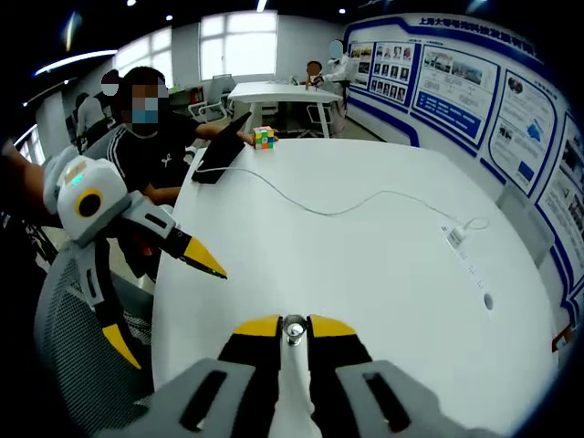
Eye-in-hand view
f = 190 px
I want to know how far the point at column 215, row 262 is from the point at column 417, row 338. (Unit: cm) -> Roughly 28.2 centimeters
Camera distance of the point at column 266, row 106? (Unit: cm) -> Roughly 354.9 centimeters
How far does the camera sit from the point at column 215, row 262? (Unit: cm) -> Roughly 17.2 centimeters
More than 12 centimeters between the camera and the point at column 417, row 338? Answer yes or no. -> Yes
